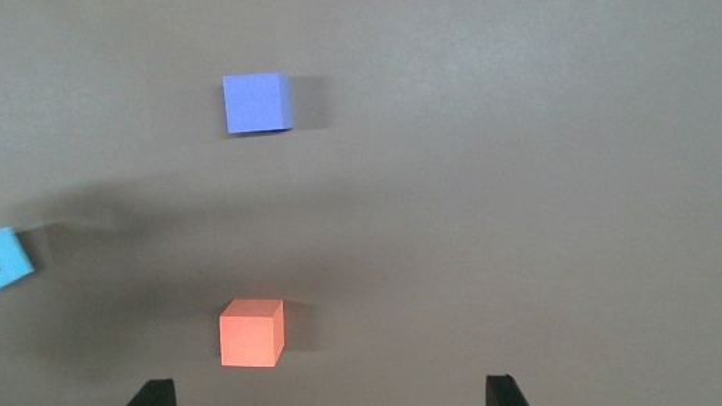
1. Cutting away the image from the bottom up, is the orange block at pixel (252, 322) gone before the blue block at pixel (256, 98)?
yes
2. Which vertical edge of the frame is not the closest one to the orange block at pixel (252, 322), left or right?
right
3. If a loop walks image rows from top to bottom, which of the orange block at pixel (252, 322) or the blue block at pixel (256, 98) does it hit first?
the blue block
